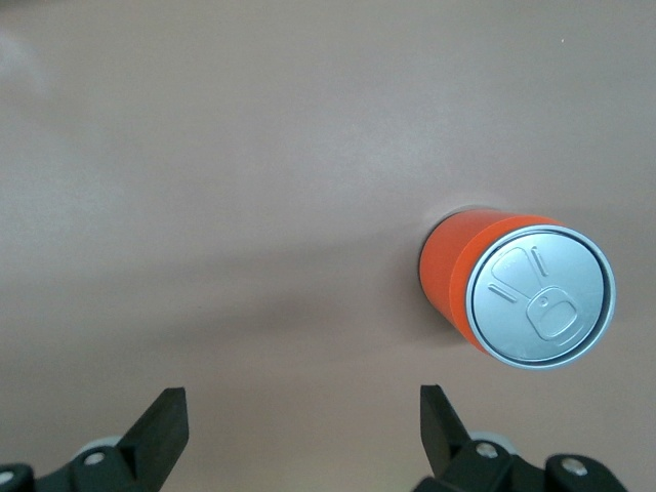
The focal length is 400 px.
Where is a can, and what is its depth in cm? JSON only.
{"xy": [525, 286], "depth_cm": 43.2}
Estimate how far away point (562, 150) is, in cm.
60.5
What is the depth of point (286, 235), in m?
0.631
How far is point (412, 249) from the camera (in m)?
0.631
